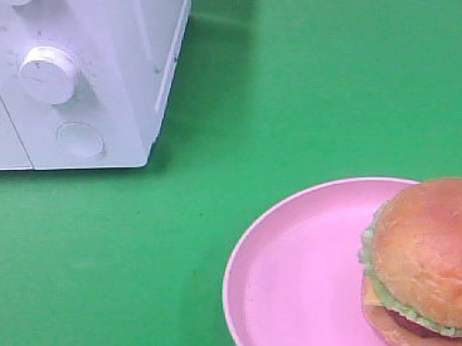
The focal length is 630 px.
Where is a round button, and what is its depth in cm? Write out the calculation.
Pixel: (49, 72)
Endpoints: (37, 100), (61, 50)
Size in the image = sqrt((61 - 37)^2 + (100 - 50)^2) = 55 px
True size ≈ 3.9 cm
Depth = focal length * true size / size in the image = 630 * 3.9 / 55 = 44.7 cm
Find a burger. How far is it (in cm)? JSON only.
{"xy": [452, 256], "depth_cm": 33.0}
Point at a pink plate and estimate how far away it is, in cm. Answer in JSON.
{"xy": [301, 331], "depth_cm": 41.7}
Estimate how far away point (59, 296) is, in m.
0.436
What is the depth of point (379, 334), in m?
0.386
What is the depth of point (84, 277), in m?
0.448
